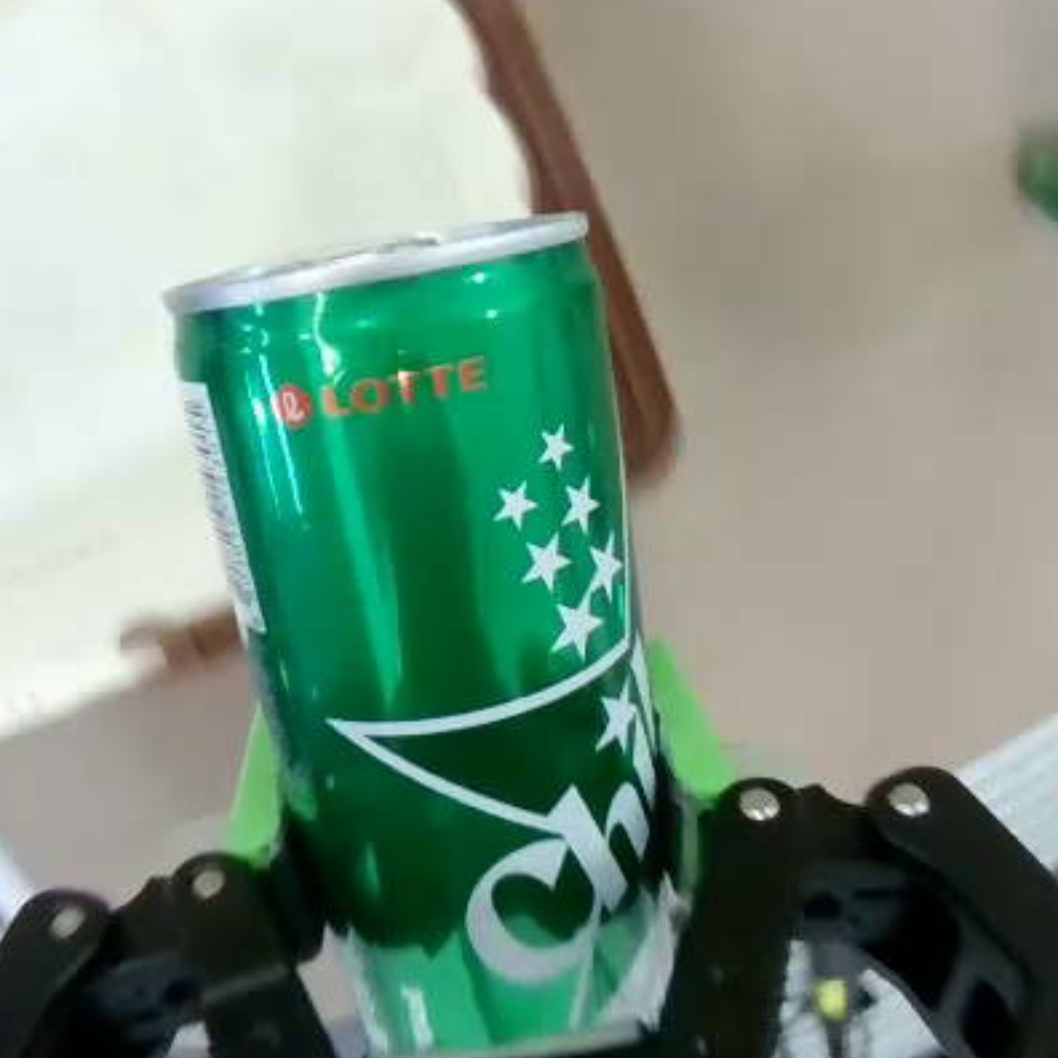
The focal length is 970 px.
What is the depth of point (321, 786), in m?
0.115
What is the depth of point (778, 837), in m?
0.103
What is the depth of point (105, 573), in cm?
33.4
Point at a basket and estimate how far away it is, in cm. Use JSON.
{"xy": [73, 54], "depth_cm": 38.3}
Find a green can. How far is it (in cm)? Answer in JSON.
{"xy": [399, 402], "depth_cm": 9.8}
